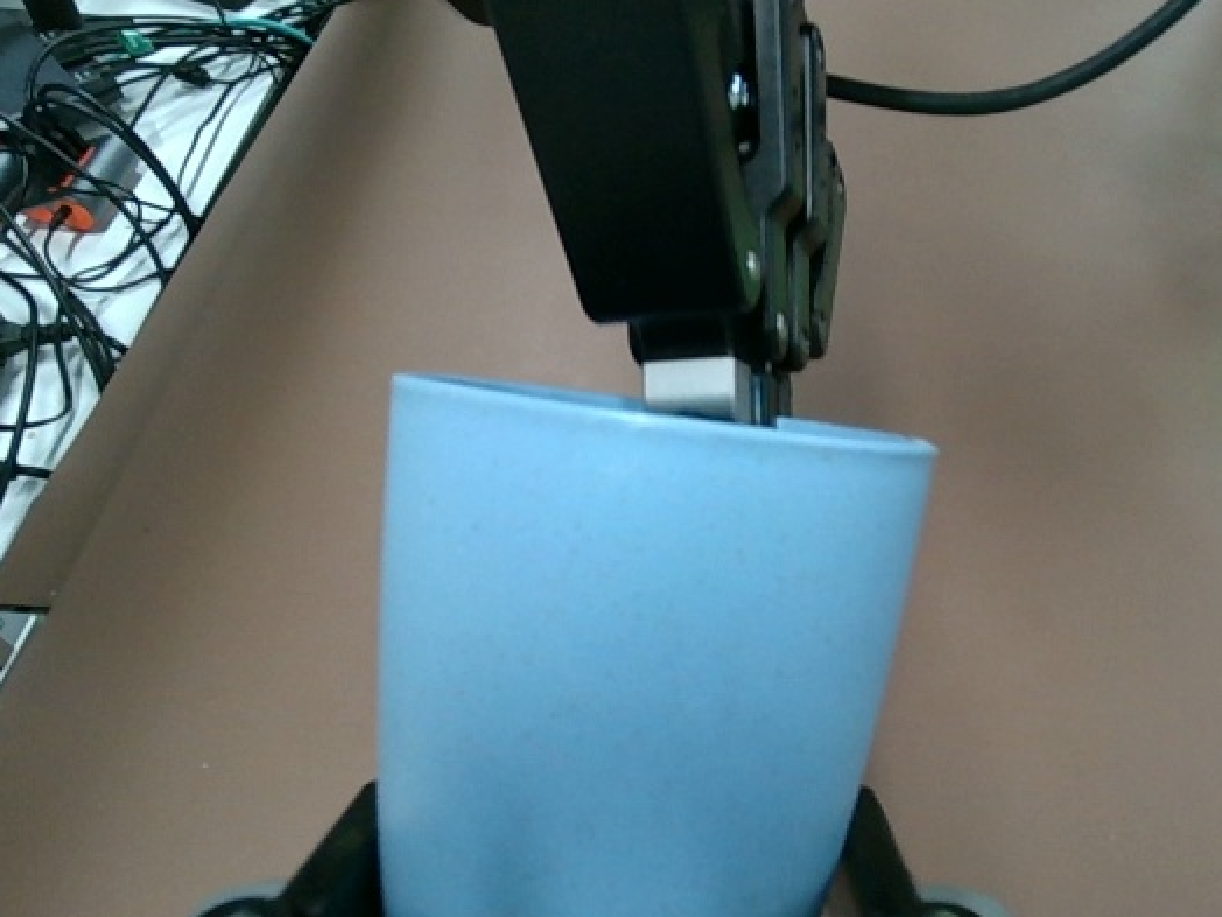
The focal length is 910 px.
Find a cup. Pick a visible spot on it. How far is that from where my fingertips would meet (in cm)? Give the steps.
Where the fingertips would meet: at (619, 818), depth ~ 16.4 cm
Cup: at (640, 617), depth ~ 9.8 cm
Forward = object depth - fingertip depth = 9.8 - 16.4 = -6.6 cm
Right of the fingertips ~ 0.6 cm
Down from the fingertips ~ -4.7 cm
Distance = sqrt(forward**2 + right**2 + down**2) = sqrt((-6.6)**2 + 0.6**2 + (-4.7)**2) = 8.1 cm
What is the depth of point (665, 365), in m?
0.20
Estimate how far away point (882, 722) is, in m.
0.50
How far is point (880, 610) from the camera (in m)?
0.11
